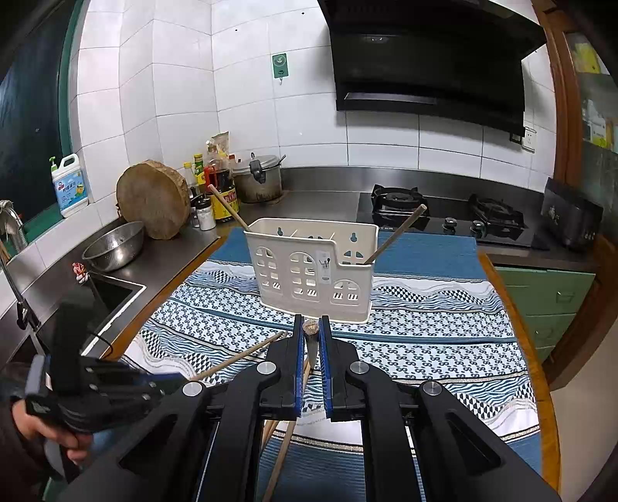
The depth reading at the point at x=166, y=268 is 60.2 centimetres.
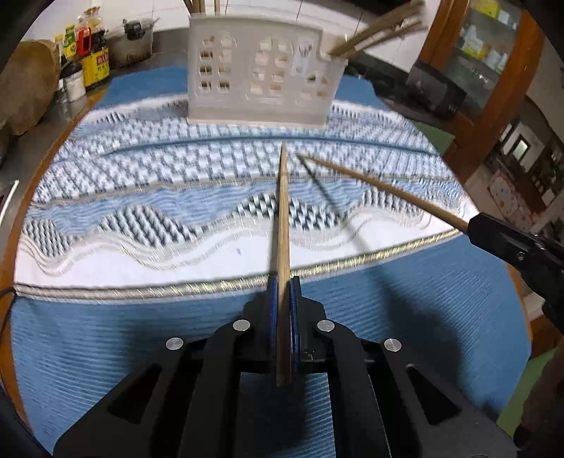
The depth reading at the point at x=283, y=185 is 19.3 centimetres.
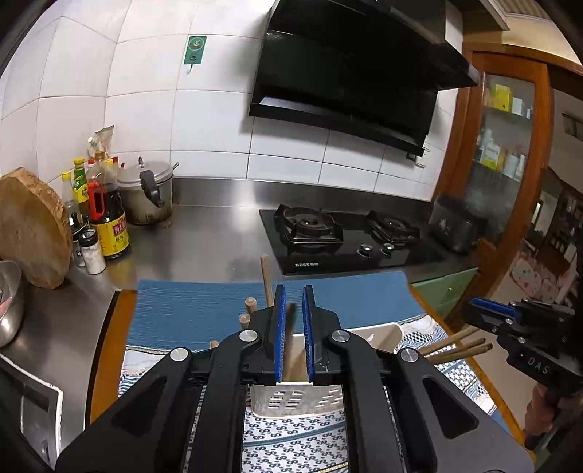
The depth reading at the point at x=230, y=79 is 68.3 centimetres.
